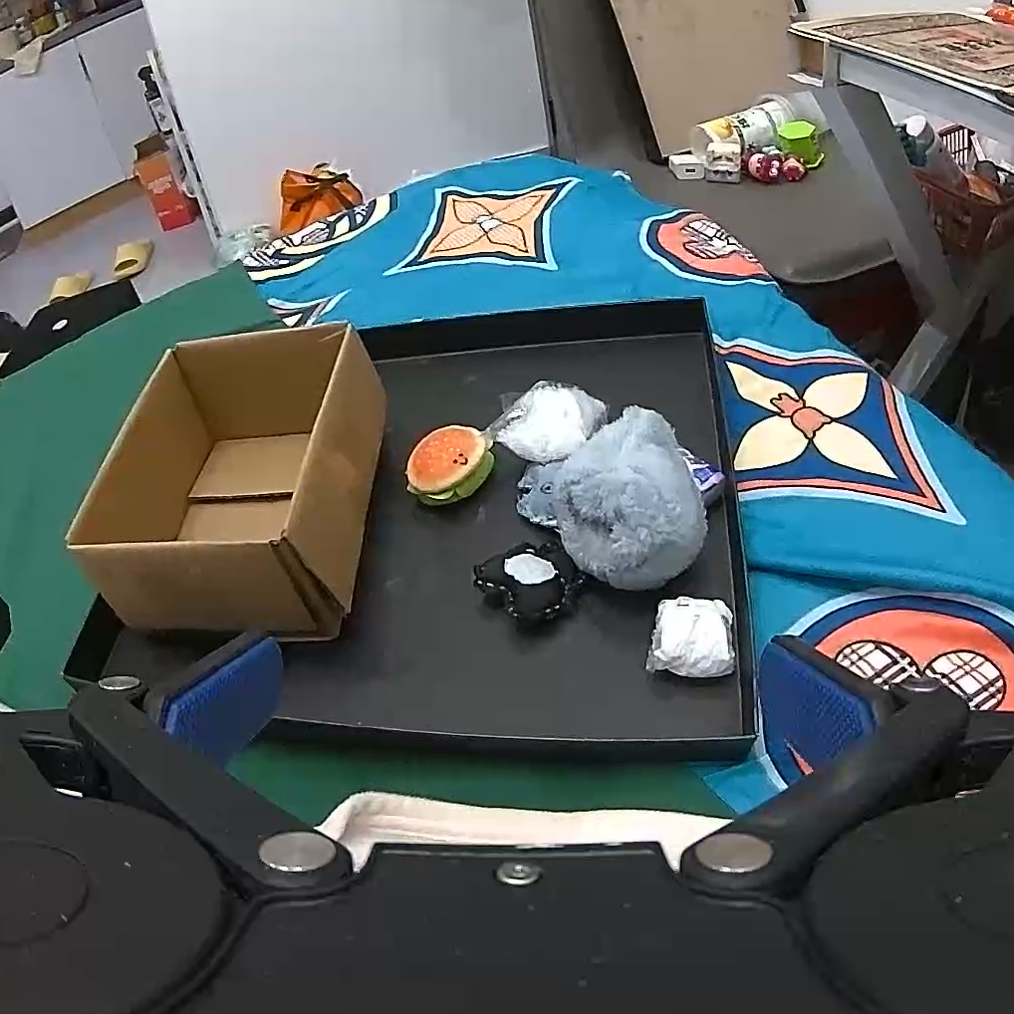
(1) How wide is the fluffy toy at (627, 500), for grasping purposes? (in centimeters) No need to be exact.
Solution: 8 cm.
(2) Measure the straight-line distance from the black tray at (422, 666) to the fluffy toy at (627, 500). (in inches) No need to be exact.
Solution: 6 in.
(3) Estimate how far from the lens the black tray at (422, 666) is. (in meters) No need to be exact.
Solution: 0.41 m.
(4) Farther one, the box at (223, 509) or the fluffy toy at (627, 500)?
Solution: The box.
